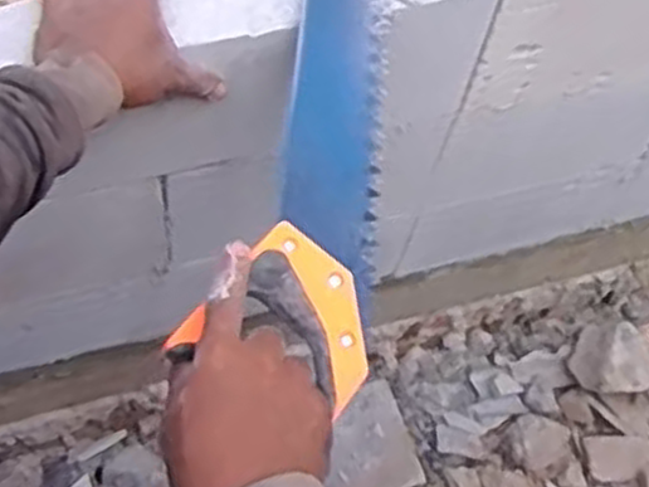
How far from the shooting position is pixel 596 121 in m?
1.055

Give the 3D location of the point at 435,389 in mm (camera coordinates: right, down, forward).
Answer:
(190, 248, 1623)

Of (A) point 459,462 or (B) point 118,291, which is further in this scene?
(A) point 459,462

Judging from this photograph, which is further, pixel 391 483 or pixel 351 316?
pixel 391 483

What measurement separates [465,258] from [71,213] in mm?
628

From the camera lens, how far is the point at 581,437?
1605 millimetres

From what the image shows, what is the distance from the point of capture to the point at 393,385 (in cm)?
161.9

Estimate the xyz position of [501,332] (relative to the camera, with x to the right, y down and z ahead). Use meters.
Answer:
(0.309, 0.155, 1.655)

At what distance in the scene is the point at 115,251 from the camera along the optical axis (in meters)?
0.978

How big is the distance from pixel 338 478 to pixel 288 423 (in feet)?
3.311

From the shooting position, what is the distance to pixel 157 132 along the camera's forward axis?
0.809 m

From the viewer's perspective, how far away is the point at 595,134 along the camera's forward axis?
1080mm

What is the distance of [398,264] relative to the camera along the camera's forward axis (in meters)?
1.255

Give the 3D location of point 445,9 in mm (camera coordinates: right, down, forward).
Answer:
(104, -199, 786)

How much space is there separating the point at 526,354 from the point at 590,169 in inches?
21.83

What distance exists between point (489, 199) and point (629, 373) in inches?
21.59

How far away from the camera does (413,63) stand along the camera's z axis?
0.848 m

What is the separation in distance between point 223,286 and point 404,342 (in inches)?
39.78

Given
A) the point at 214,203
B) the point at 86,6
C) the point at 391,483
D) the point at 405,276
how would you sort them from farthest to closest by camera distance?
the point at 391,483, the point at 405,276, the point at 214,203, the point at 86,6

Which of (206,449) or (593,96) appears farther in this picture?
(593,96)

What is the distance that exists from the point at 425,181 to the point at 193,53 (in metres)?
0.403

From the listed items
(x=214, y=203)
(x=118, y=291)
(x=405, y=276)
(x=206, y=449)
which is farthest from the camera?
(x=405, y=276)

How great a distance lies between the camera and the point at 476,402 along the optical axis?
1620 millimetres
